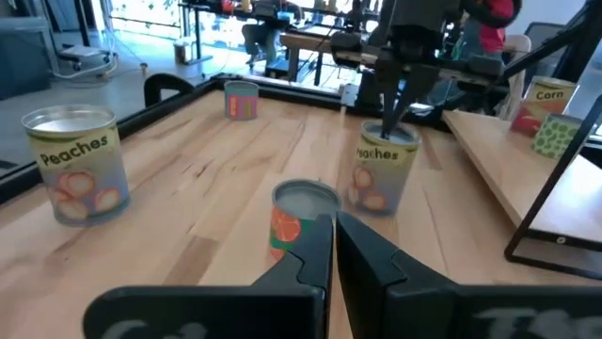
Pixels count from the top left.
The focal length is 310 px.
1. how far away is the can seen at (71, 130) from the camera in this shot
9.9 inches.
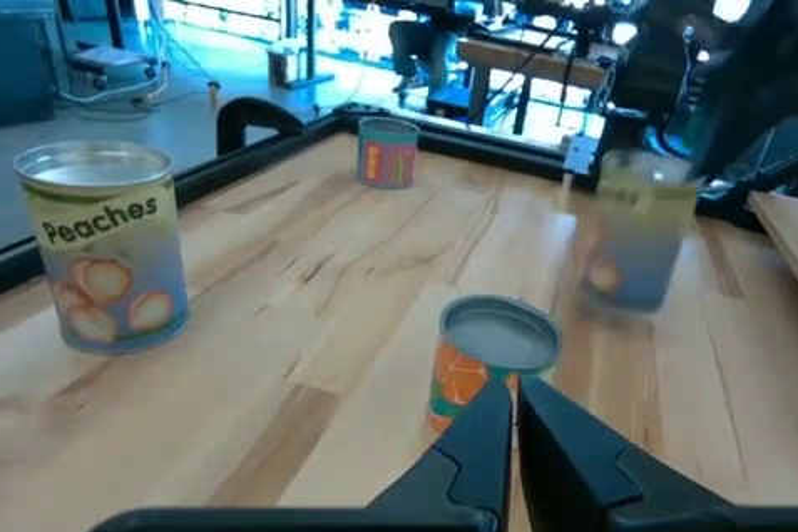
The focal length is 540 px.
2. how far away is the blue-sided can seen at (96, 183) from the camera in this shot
10.7 inches.
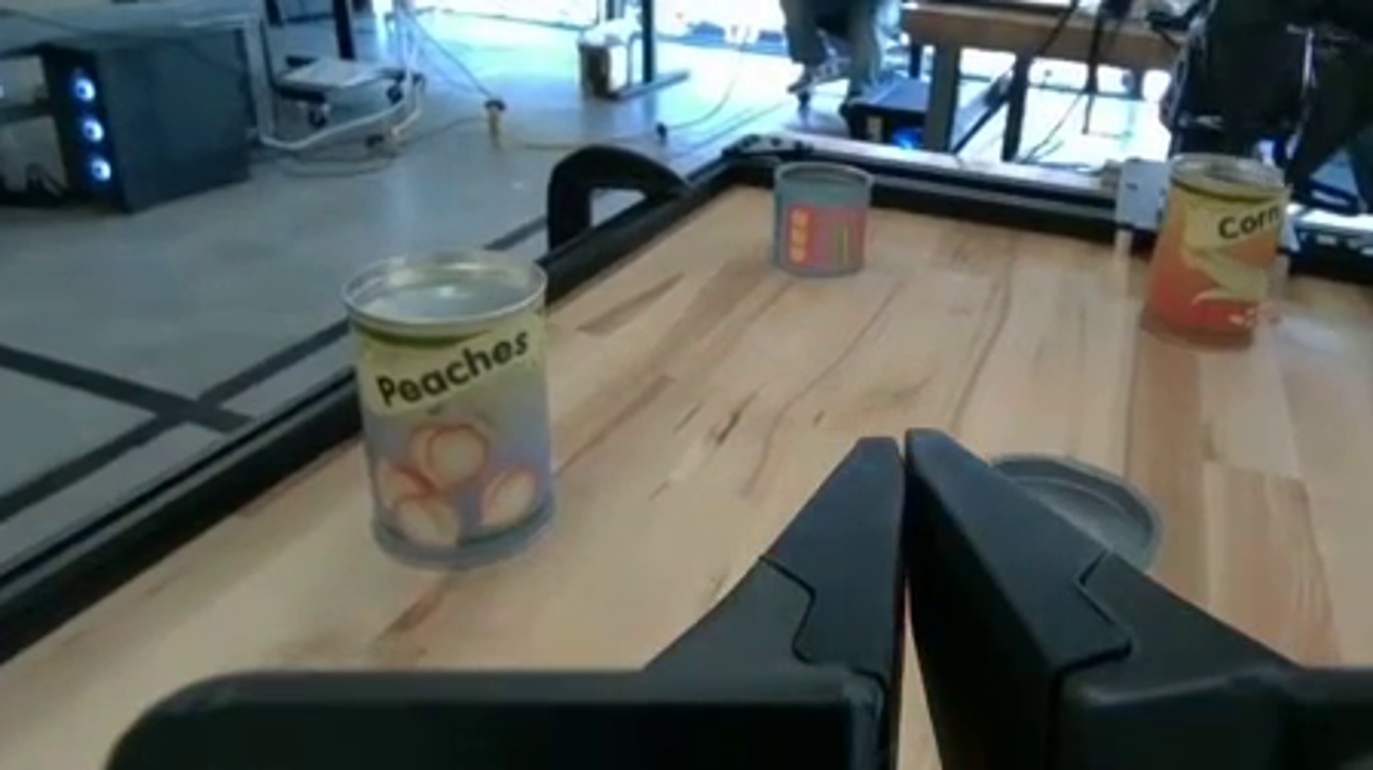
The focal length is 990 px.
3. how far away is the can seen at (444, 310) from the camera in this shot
13.3 inches.
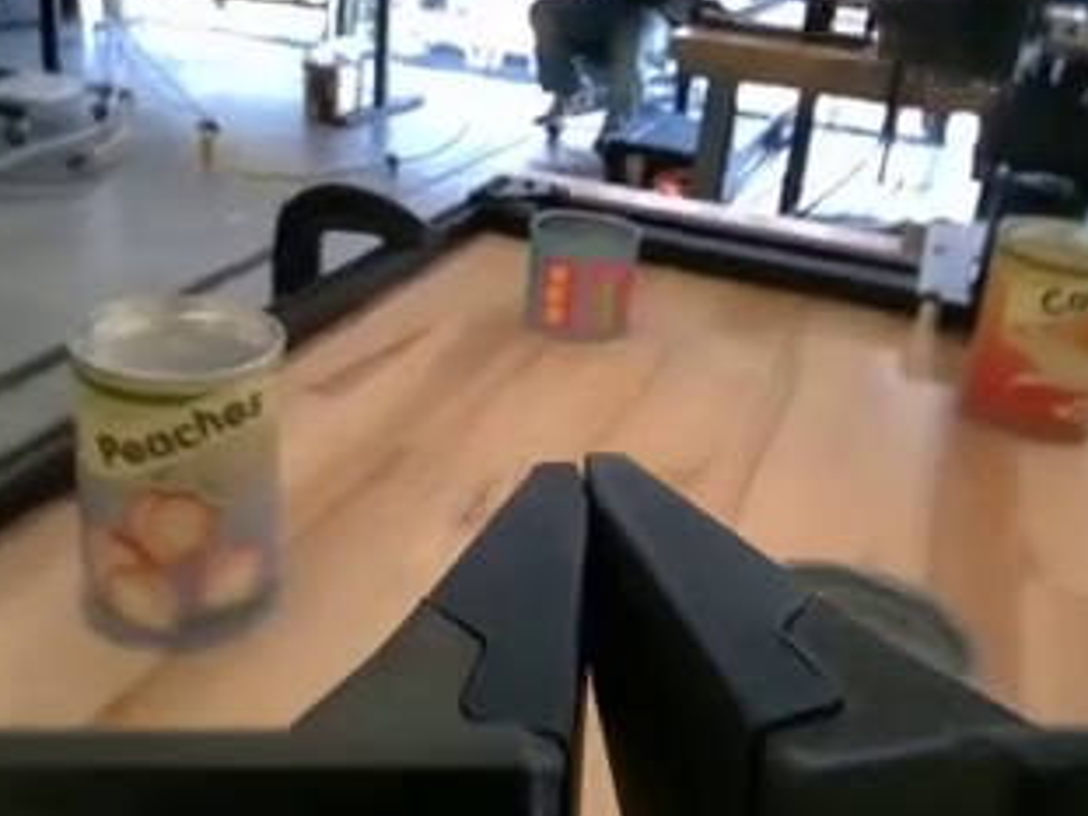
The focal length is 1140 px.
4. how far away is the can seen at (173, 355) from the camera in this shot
14.2 inches.
